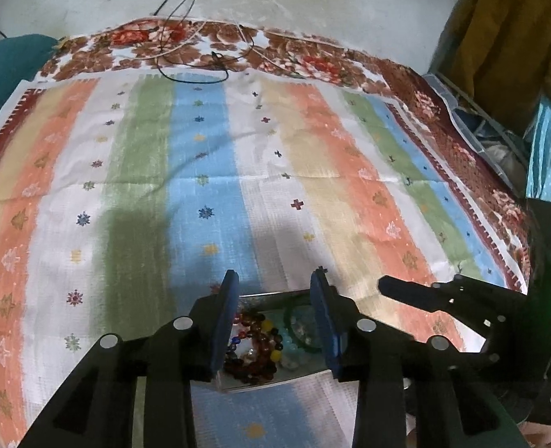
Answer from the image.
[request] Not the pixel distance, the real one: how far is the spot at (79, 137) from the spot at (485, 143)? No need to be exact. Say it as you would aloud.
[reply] One hundred forty-four centimetres.
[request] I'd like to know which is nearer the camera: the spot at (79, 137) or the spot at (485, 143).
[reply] The spot at (79, 137).
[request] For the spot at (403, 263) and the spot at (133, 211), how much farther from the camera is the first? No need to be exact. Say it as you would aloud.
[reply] Eight centimetres.
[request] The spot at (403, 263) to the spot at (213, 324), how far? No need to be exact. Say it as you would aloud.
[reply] Forty centimetres.
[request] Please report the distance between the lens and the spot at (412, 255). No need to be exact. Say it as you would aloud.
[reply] Forty-two centimetres.
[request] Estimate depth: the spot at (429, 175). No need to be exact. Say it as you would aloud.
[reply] Sixty-one centimetres.
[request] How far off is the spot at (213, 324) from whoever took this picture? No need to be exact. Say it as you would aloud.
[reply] Eight centimetres.
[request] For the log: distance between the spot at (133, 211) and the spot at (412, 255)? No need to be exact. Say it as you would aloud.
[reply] Forty-seven centimetres.
